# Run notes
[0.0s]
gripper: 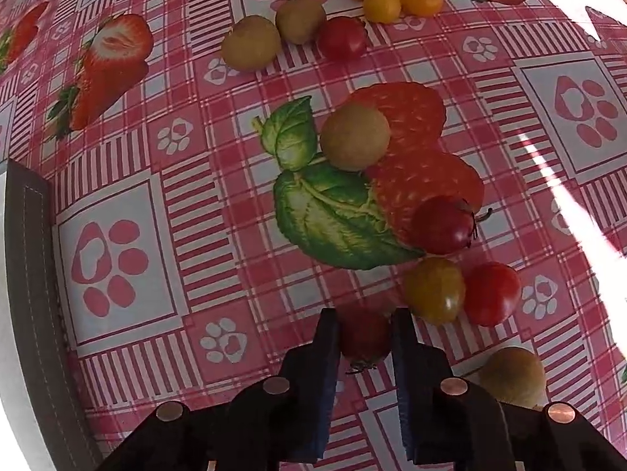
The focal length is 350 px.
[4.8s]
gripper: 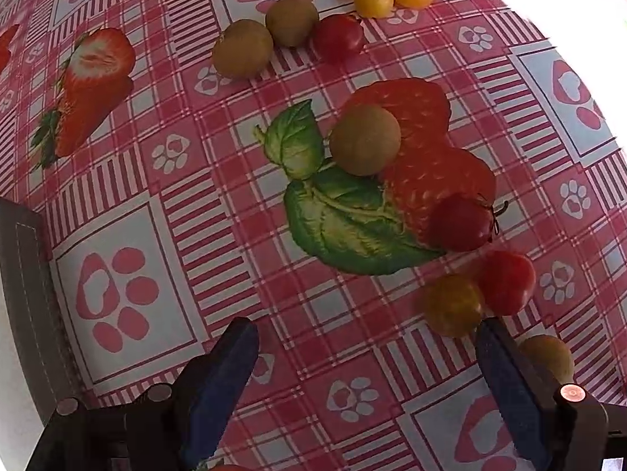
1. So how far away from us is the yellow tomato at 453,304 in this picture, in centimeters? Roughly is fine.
Roughly 11 cm.
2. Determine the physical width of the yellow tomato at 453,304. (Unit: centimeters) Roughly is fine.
Close to 2 cm.
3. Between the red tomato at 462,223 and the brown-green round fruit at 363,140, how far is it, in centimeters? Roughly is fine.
About 4 cm apart.
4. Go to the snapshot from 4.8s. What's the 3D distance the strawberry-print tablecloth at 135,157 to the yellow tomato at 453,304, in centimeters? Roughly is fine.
It comes to 15 cm.
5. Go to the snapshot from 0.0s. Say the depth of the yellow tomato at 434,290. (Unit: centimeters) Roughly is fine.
That's 12 cm.
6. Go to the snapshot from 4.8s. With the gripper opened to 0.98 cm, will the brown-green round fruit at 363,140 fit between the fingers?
Nope.
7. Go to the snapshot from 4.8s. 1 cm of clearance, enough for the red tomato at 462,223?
Nope.
